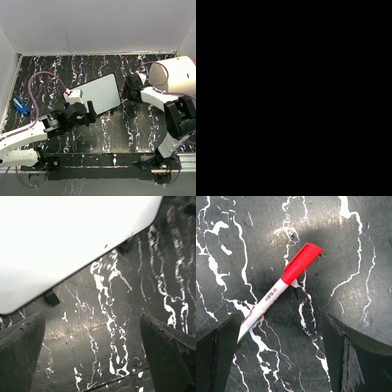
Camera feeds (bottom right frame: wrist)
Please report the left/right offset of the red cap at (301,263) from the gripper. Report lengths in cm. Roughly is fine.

2 cm right

